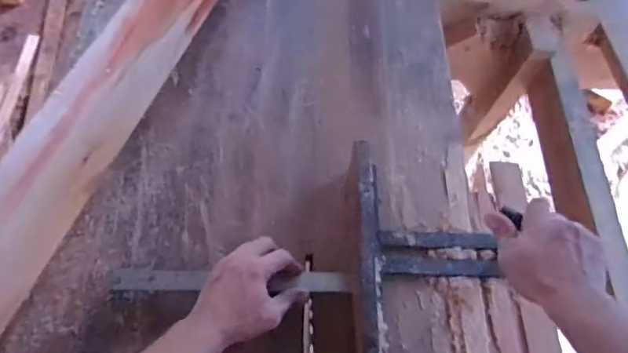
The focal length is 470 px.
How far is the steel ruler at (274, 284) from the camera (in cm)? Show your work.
Edge pixels: (113, 280), (349, 283)
Real span ~ 30.0 cm
Span in the image = sqrt((349 - 113)**2 + (283 - 280)**2) = 236 px
Distance from the camera = focal length * real span / span in the image = 470 * 30.0 / 236 = 59.7 cm
